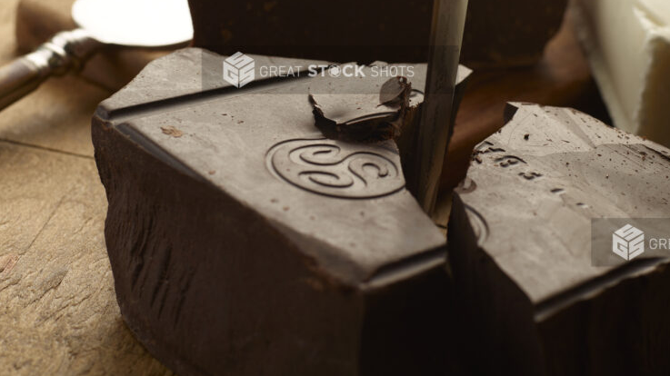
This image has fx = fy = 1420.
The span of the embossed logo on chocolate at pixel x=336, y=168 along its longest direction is 1.6 inches.
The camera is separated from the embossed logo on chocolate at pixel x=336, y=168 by 16.1 inches.
